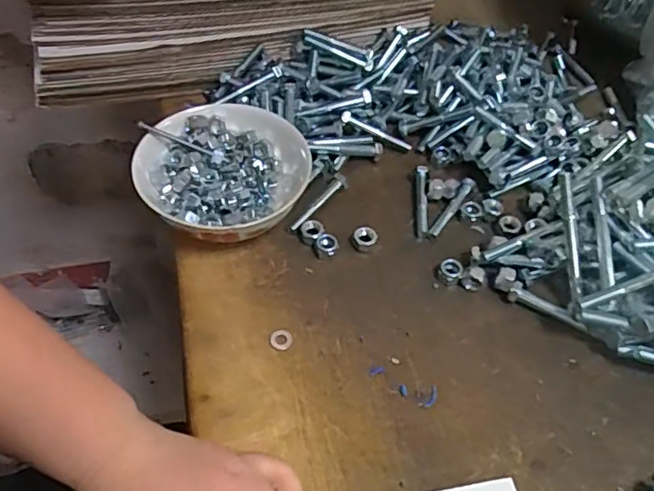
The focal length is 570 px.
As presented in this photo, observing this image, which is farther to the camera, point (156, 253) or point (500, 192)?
point (156, 253)

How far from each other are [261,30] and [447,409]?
38.8 centimetres

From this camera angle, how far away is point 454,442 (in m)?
0.369

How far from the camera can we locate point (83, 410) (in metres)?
0.289

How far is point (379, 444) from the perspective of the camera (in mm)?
366

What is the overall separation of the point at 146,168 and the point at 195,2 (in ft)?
0.588

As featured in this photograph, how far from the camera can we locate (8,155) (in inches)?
34.22

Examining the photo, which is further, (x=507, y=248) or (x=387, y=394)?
(x=507, y=248)

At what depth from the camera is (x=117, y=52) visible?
1.679 feet

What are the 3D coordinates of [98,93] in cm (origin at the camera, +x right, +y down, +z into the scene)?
(-21.5, -14.2, 53.4)

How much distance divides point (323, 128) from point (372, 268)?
0.497 ft

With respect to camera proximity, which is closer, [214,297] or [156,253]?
[214,297]

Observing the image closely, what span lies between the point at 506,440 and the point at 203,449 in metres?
0.196

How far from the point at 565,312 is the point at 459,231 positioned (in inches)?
4.30

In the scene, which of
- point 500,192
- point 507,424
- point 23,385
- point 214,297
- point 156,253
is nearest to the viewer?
point 23,385

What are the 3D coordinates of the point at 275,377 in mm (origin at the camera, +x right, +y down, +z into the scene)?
(-35, 90, 388)

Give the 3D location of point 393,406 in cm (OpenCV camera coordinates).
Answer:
(4.5, 10.9, 38.4)

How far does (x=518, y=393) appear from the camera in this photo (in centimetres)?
39.4

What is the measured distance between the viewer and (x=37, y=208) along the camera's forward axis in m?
0.969

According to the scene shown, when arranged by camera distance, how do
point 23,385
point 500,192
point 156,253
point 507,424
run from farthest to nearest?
point 156,253 → point 500,192 → point 507,424 → point 23,385

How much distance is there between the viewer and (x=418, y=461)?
361 mm

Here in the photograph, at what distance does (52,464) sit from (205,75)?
0.381 metres

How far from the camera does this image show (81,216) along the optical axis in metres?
1.004
